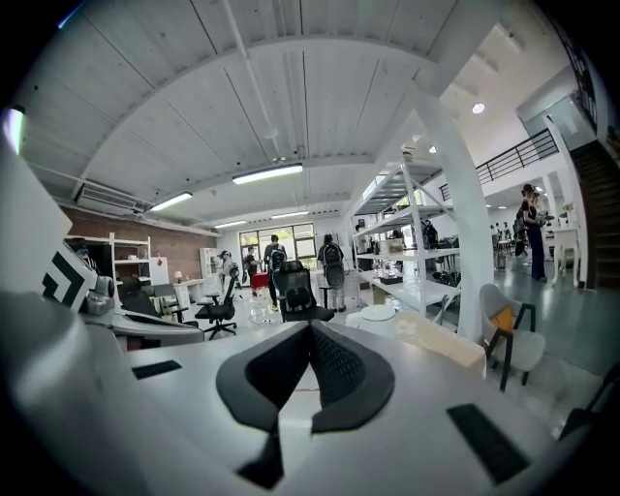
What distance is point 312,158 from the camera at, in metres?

Around 2.41 metres

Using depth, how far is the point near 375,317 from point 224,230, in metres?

Around 5.54 metres

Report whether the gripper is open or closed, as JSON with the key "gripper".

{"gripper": "open"}

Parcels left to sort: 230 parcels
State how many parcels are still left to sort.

There are 230 parcels left to sort.

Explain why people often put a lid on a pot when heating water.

A lid traps heat and steam, so the water boils faster.

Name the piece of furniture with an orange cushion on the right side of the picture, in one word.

Chair

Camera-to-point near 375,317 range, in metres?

Around 0.46 metres

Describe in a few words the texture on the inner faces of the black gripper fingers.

A raised, grid-like texture

